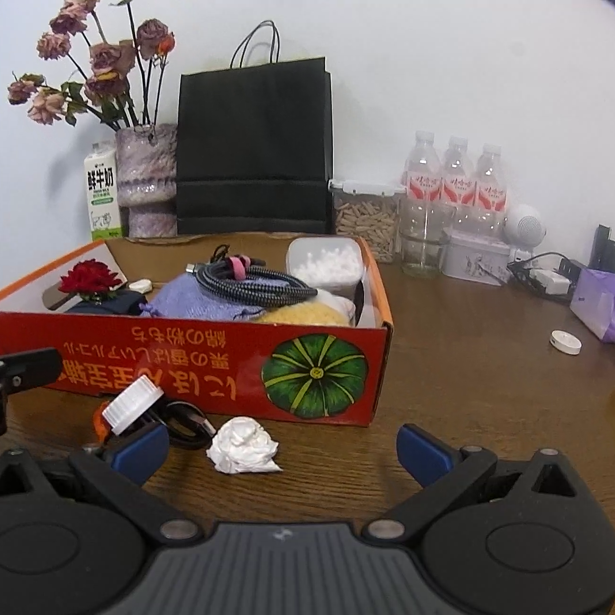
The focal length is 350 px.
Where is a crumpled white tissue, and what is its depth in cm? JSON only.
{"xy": [243, 446], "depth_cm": 18.0}
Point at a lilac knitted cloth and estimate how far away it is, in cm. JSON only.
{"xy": [194, 297], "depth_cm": 24.8}
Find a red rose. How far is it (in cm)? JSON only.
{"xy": [87, 280], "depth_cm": 28.4}
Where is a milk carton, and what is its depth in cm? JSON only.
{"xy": [101, 195], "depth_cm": 58.9}
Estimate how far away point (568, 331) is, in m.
0.337
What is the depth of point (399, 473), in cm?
18.1
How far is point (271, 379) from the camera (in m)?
0.202
